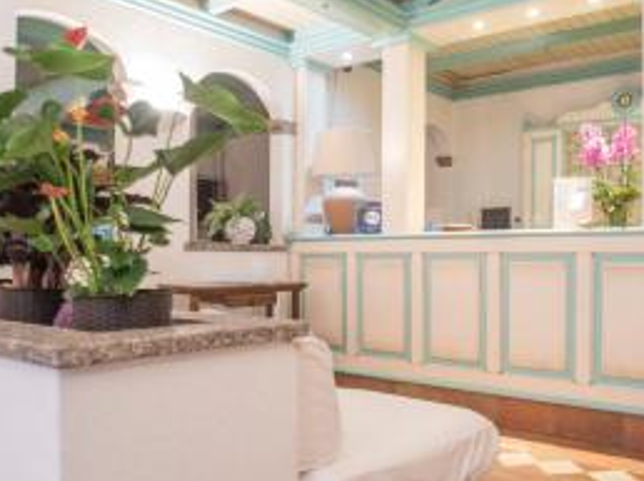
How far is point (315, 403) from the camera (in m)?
1.436
